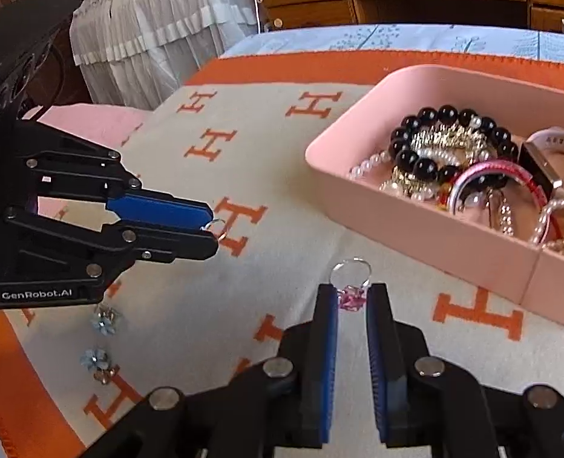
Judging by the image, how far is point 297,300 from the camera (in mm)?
204

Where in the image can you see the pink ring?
[352, 284]

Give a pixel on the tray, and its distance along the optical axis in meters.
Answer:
(561, 270), 0.114 meters

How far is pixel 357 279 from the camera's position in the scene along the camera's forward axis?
5.30 inches

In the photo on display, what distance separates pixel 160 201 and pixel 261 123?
17.6 cm

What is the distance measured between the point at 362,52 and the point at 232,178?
216 millimetres

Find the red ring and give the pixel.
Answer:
(216, 227)

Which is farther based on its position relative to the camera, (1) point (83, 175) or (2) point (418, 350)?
(1) point (83, 175)

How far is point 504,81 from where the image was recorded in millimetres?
195

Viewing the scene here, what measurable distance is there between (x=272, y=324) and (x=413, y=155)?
0.128 metres

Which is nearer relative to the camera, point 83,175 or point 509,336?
point 509,336

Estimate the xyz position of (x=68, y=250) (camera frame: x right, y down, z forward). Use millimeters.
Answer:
(-96, 11, 145)

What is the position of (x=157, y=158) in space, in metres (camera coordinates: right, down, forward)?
(-0.133, -0.071, 0.372)

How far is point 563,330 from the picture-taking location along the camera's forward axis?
133 millimetres

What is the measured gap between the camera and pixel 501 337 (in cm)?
14.6

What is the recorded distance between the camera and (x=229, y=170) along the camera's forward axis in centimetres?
30.7

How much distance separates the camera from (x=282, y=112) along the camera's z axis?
34.1cm

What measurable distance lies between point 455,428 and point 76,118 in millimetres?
1267

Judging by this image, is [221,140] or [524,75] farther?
[221,140]

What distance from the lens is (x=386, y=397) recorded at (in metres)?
0.073

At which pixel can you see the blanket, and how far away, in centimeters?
[511, 361], 13.8 centimeters
